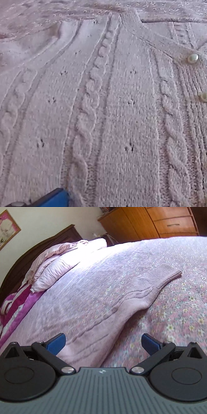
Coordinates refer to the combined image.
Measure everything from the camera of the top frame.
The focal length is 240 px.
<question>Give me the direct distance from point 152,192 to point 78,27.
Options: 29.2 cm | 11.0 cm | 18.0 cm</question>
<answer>29.2 cm</answer>
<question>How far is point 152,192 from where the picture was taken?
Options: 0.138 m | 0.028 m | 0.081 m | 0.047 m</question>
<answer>0.138 m</answer>
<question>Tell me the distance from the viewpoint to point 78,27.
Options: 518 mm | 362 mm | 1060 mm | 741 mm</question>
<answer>362 mm</answer>
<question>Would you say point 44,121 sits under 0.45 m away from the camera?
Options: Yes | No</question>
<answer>Yes</answer>
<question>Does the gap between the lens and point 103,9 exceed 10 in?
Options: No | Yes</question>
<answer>Yes</answer>
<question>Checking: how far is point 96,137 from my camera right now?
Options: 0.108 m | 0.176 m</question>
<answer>0.176 m</answer>
